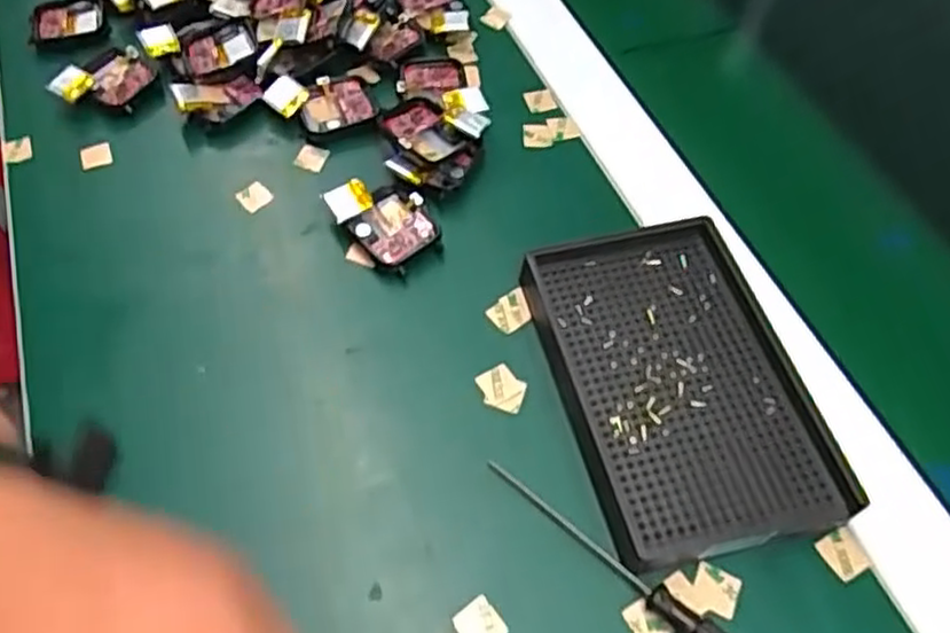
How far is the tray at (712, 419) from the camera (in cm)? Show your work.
Edge pixels: (635, 229), (750, 547)
Real span ~ 14.3 cm
Span in pixels = sqrt((750 - 635)**2 + (547 - 229)**2) = 338 px
Focal length ~ 810 px
Depth = focal length * real span / span in pixels = 810 * 14.3 / 338 = 34.3 cm
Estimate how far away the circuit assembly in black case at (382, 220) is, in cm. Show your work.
Edge pixels: (356, 179), (401, 272)
Real span ~ 5.1 cm
Span in pixels = sqrt((401 - 356)**2 + (272 - 179)**2) = 103 px
Depth = focal length * real span / span in pixels = 810 * 5.1 / 103 = 40.1 cm
